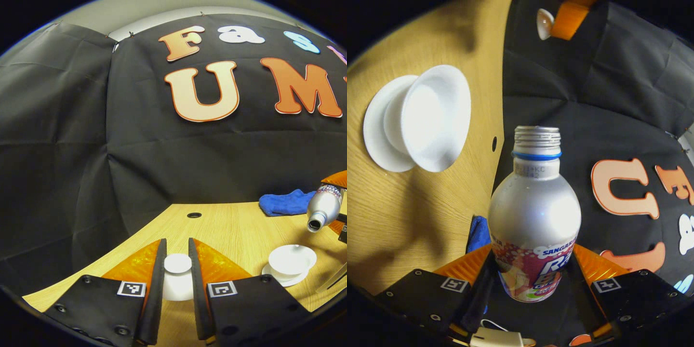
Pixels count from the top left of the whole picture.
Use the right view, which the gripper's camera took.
Q1. How far apart are the bottle at (534, 212) and the spot at pixel (514, 212) in real space, point to point in centimeters? Leave out the unit.
A1. 1.0

Q2. How far apart are the spot at pixel (544, 65) and the spot at pixel (490, 191) in real space, point to point in centimeters? Leave out the unit.
A2. 73.7

Q3. How far apart are the spot at pixel (537, 190) and the spot at pixel (629, 209) in real space, point to point in centimeters? Leave out the unit.
A3. 56.1

Q4. How far apart are the spot at pixel (648, 189) and the spot at pixel (553, 208) in real space, point to point in centimeters? Leave out the unit.
A4. 69.3

